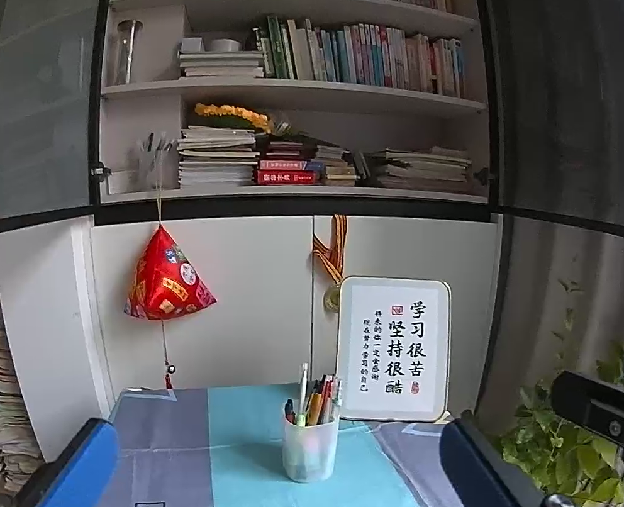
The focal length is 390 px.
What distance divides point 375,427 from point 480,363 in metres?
0.639

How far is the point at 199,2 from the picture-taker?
32.55 inches

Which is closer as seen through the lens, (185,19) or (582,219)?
(582,219)

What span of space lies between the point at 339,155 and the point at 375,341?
0.608 metres

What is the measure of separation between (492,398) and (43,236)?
1304 mm

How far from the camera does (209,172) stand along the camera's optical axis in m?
0.872

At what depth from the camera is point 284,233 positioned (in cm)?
86.7

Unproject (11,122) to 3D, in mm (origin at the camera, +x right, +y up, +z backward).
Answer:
(-616, 309, -598)

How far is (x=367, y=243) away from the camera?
2.998 feet

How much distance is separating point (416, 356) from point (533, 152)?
644 mm

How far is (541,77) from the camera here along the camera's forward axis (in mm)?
782

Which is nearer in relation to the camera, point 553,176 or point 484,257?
point 553,176

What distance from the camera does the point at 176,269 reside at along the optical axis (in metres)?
0.738

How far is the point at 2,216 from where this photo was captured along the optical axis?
65.5cm

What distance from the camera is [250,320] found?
87.9 centimetres

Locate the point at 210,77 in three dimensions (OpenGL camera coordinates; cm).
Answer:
(-22.8, 42.2, -82.2)

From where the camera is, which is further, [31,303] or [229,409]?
[31,303]
